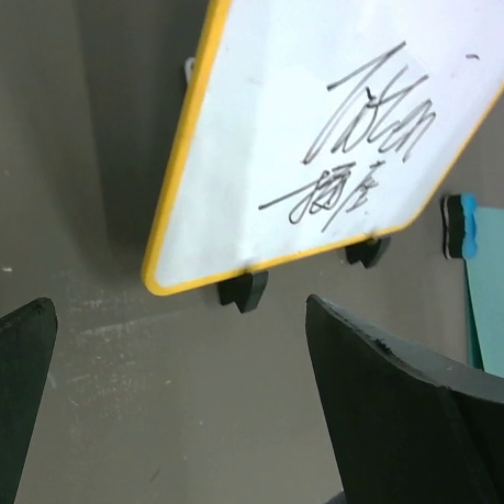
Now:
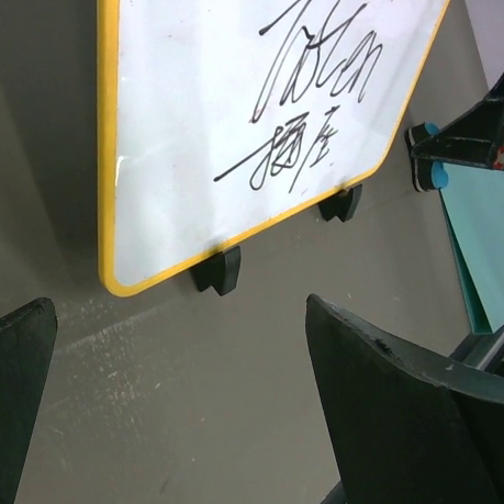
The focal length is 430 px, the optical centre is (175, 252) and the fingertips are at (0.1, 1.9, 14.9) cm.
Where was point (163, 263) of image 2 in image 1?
[198, 272]
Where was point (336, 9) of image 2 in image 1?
[400, 76]
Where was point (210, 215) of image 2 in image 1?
[248, 238]
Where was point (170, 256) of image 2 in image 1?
[206, 267]
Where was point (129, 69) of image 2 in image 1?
[211, 103]
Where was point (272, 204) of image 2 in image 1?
[305, 239]
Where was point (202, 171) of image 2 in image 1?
[250, 198]
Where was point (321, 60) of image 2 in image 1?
[376, 119]
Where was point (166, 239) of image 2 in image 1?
[206, 252]
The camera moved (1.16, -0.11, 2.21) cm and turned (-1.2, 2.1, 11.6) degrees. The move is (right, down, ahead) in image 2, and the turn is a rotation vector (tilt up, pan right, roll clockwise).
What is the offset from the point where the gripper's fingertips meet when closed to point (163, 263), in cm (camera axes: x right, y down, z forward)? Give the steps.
Same point in image 1: (198, 272)
Lens distortion: small
Without the rotation = (198, 272) rotated by (1.2, -2.1, -11.6) degrees = (185, 260)
Shift in x = 185 - 163 = 22 px
Pixels from centre = 185 - 175 = 10 px
Depth = (focal length * move right - pixels from centre * move ahead) / shift = (430 * 1.16 - 10 * 2.21) / 22 = (498.8 - 22.1) / 22 = 476.7 / 22 = 21.7 cm
Right of the camera = (x - centre x) * depth / focal length = (163 - 175) * 21.7 / 430 = -0.6 cm
Down from the camera = (y - centre y) * depth / focal length = (263 - 252) * 21.7 / 430 = 0.6 cm
Offset = (right, down, depth) - fingertips = (-0.6, 0.6, 21.7) - (0.1, 1.9, 14.9) = (-0.7, -1.3, 6.8) cm
Between the fingers? no
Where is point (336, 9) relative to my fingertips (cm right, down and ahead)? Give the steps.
Same point in image 1: (400, 76)
Lens distortion: small
Without the rotation = (400, 76) rotated by (1.2, -2.1, -11.6) degrees = (342, 29)
Shift in y = 29 - 9 = 20 px
Pixels from centre = 29 - 252 = -223 px
Depth = (focal length * move down - pixels from centre * move ahead) / shift = (430 * (-0.11) - (-223) * 2.21) / 20 = (-47.3 - (-492.83)) / 20 = 445.53 / 20 = 22.3 cm
Right of the camera ≈ 8.4 cm
Down from the camera ≈ -12.8 cm
Offset = (right, down, depth) - fingertips = (8.4, -12.8, 22.3) - (0.1, 1.9, 14.9) = (8.3, -14.7, 7.4) cm
Between the fingers? no
